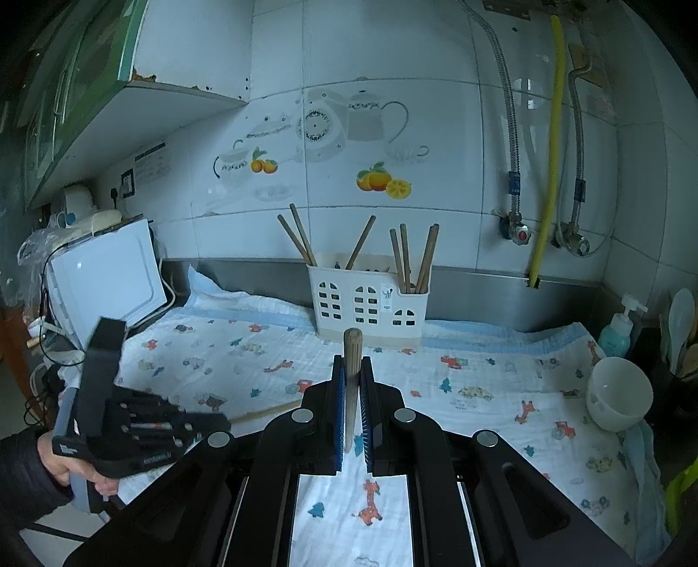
(1) what's the real distance point (527, 302) to point (379, 483)
Solution: 42.7 cm
(2) Does point (307, 144) fall at a range of less than 90 cm from the camera? (yes/no)
Solution: yes
(3) What's the depth to point (426, 329)?
Solution: 49.3 cm
(4) Is point (518, 431) nearer the camera than point (527, 302), or is it the reverse?
Solution: point (518, 431)
(5) need distance point (506, 230) to point (518, 431)
Solution: 33.8 cm
(6) Along the viewing direction, how far away is point (379, 483)?
Solution: 23.3 cm
